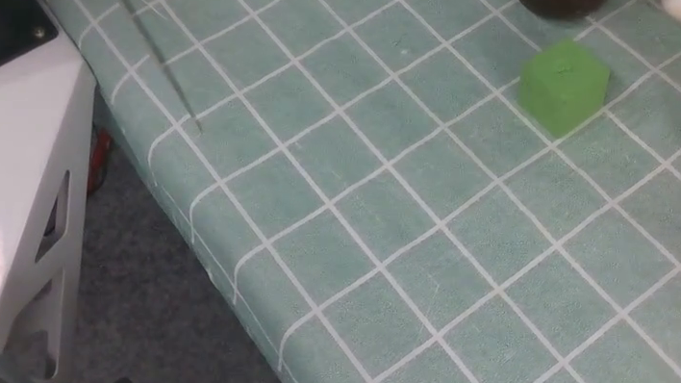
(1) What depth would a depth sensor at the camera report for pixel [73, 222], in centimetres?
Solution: 60.4 centimeters.
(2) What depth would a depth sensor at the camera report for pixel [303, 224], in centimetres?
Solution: 47.2 centimeters.
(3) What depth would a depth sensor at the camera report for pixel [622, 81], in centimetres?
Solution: 49.6 centimeters.
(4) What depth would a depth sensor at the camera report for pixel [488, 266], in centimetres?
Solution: 44.7 centimeters.
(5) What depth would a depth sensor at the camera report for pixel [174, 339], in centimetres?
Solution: 123.1 centimeters.
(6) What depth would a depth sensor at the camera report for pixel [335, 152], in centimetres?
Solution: 49.4 centimeters.
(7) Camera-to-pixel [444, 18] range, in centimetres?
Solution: 53.5 centimeters.
